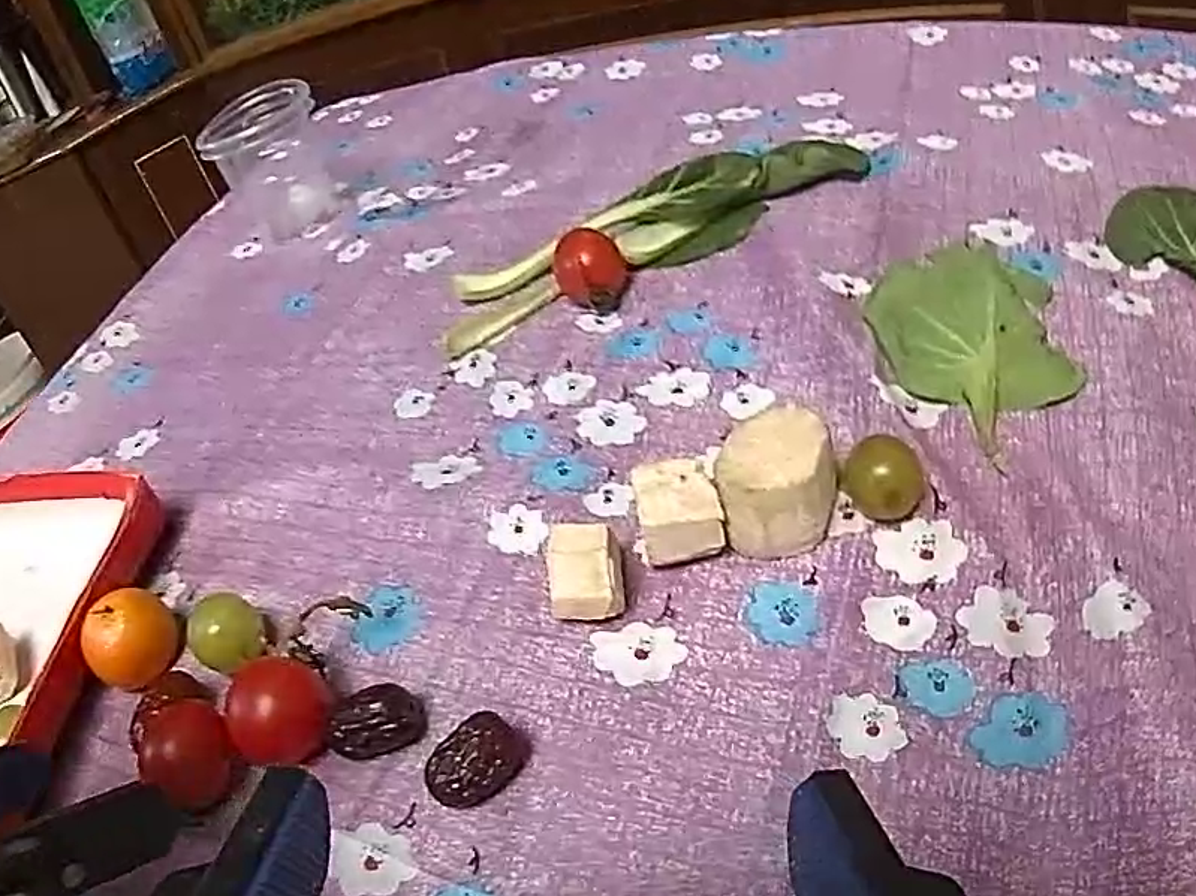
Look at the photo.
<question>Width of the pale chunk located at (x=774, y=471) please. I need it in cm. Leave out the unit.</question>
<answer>3</answer>
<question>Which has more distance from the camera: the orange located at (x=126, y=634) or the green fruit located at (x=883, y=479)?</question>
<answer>orange</answer>
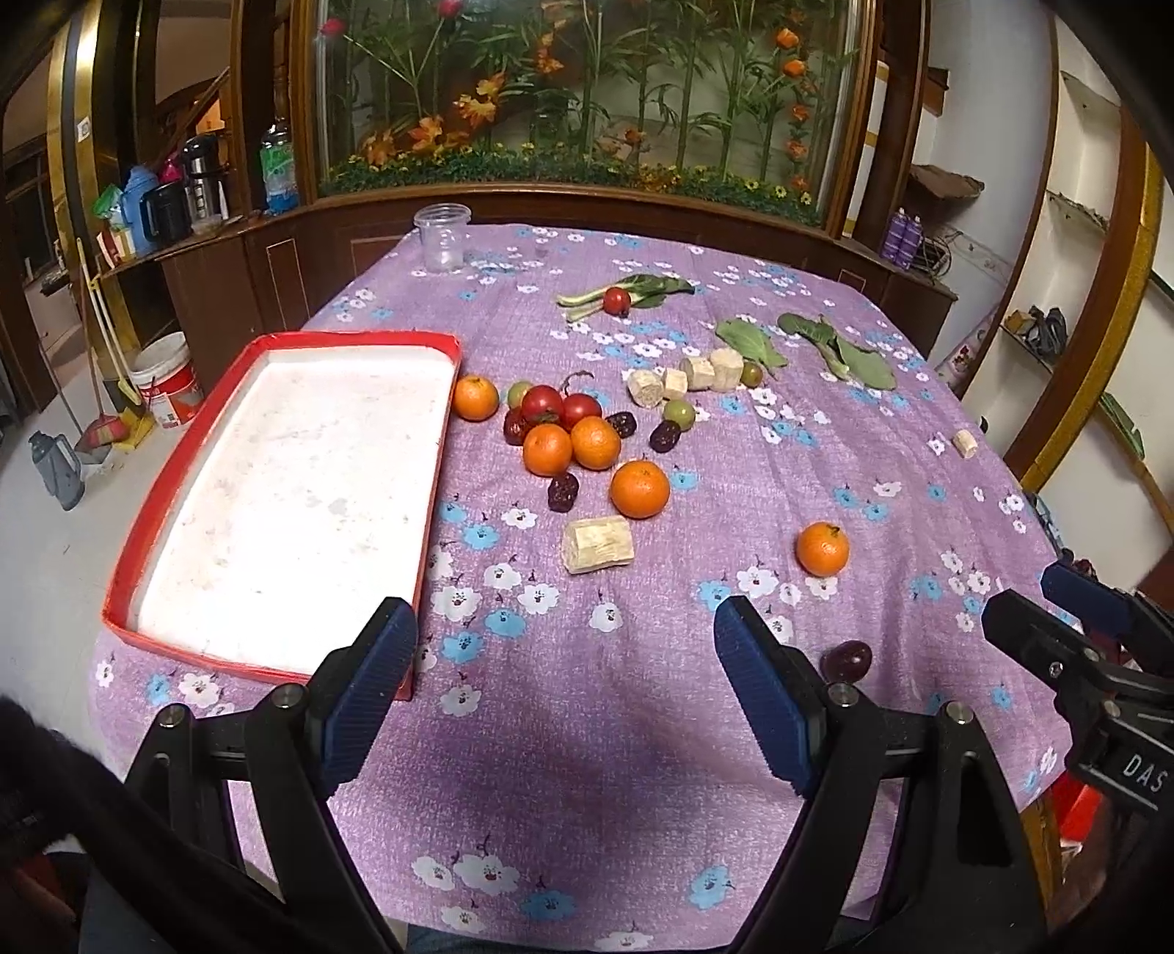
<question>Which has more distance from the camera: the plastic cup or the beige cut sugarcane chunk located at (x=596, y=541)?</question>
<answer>plastic cup</answer>
